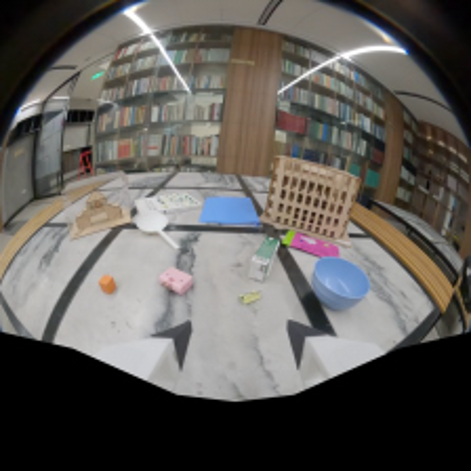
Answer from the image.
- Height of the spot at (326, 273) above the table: 0.033m
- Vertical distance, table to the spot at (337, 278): 0.022m
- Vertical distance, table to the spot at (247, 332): 0.000m
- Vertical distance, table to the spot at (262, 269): 0.036m
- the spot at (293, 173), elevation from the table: 0.212m
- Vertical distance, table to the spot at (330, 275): 0.028m
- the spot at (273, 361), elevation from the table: 0.000m
